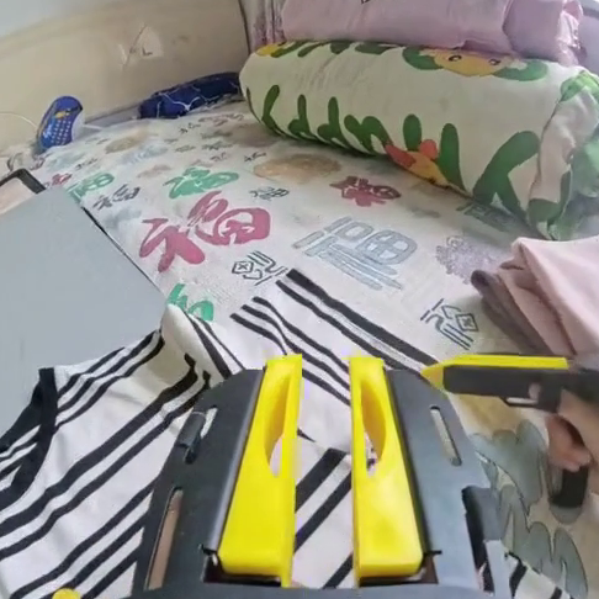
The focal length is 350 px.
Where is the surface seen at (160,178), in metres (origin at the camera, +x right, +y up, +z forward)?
(-0.464, 0.414, 1.094)

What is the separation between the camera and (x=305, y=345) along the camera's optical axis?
510 millimetres

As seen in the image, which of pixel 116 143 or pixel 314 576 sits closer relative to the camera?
pixel 314 576

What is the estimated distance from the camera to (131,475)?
35.4 cm

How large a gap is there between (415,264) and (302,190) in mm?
426

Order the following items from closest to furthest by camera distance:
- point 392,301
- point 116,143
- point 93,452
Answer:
point 93,452 < point 392,301 < point 116,143

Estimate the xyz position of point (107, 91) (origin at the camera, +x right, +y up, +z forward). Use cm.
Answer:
(-130.6, 144.3, 196.7)

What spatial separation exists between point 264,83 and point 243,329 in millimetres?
1184

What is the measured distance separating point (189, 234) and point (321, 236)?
295mm

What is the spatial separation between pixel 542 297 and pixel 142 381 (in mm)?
615

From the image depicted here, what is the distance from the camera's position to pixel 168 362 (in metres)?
0.48

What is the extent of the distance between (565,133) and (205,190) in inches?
37.01

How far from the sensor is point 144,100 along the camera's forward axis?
1.99m

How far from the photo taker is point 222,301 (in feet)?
1.94

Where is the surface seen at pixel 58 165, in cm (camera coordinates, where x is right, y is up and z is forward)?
(-118.1, 69.0, 143.3)

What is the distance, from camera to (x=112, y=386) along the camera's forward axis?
453 mm

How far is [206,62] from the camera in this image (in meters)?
2.25

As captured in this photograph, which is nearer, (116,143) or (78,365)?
(78,365)

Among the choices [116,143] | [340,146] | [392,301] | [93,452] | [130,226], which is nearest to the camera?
[93,452]

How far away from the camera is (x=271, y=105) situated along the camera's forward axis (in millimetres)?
1284

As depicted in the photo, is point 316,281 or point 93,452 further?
point 316,281

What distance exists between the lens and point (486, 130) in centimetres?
73.1

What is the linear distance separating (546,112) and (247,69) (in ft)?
3.87
